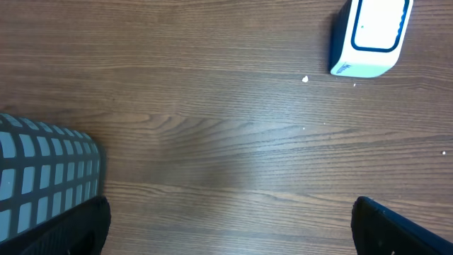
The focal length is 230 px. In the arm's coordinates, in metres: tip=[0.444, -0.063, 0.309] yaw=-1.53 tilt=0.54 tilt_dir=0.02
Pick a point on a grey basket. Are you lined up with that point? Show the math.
Grey basket: at (52, 158)
Where the gripper would land: (225, 163)
Offset right in the picture ≈ -0.195 m
Offset up in the picture ≈ 0.013 m
Picture right, in the arm's axes = (cos(yaw), sin(yaw)) = (cos(-1.53), sin(-1.53)) = (0.041, -0.999)
Picture up, in the arm's axes = (-sin(yaw), cos(yaw)) = (0.999, 0.041)
Move = offset right × picture right + offset up × picture up = -0.195 × (0.041, -0.999) + 0.013 × (0.999, 0.041) = (0.005, 0.195) m
New position = tip + move = (0.444, -0.063) + (0.005, 0.195) = (0.449, 0.132) m
Length of the move = √(0.005² + 0.195²) = 0.195 m
Lined up (within 0.02 m)? 0.195 ≥ 0.02, so no
